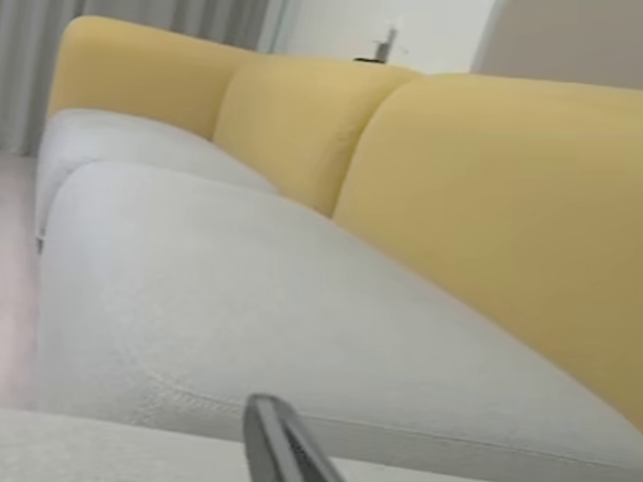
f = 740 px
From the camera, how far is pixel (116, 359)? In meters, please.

Depth: 0.620 meters.

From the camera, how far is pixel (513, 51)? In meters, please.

Depth: 1.903 meters.

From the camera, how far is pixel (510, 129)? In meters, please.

Depth: 1.265 meters.

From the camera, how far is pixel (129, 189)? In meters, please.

Depth: 1.215 meters.

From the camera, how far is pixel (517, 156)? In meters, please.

Depth: 1.223 meters.

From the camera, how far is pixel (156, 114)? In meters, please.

Depth: 2.770 meters.

